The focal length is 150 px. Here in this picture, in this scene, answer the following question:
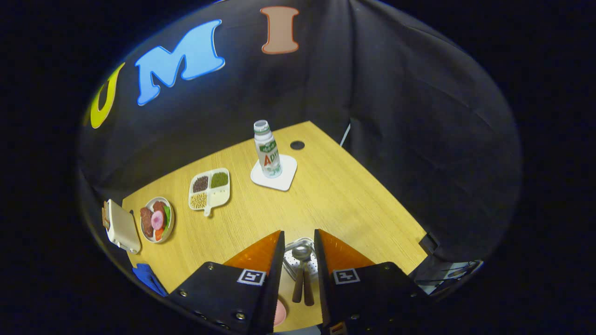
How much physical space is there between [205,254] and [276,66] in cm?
73.2

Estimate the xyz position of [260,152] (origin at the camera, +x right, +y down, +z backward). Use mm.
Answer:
(-107, -64, -395)

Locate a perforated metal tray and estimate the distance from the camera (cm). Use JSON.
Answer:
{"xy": [292, 260], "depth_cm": 28.9}

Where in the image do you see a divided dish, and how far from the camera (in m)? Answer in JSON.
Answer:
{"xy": [209, 190], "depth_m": 0.437}

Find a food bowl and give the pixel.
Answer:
(158, 219)

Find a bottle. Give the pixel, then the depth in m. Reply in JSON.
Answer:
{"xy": [267, 150], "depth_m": 0.390}

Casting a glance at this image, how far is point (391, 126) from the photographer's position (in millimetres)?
596

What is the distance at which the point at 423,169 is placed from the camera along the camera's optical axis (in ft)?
1.817

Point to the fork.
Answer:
[308, 288]

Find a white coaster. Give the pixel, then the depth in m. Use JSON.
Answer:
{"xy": [284, 178], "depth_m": 0.481}

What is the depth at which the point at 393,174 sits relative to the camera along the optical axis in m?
0.745

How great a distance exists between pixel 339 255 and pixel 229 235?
35.2 centimetres

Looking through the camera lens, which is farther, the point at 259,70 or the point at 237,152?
the point at 237,152

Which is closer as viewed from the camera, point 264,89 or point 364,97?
point 264,89

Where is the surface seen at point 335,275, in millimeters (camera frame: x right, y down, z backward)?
(19, 63, -63)

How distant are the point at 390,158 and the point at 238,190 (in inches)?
28.97

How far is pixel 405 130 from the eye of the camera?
540 mm

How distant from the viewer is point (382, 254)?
294mm

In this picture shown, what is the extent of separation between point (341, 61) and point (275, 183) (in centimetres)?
66.3

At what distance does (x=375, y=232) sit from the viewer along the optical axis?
0.344 meters

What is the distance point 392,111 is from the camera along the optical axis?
1.782 feet

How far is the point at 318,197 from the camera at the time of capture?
1.433ft
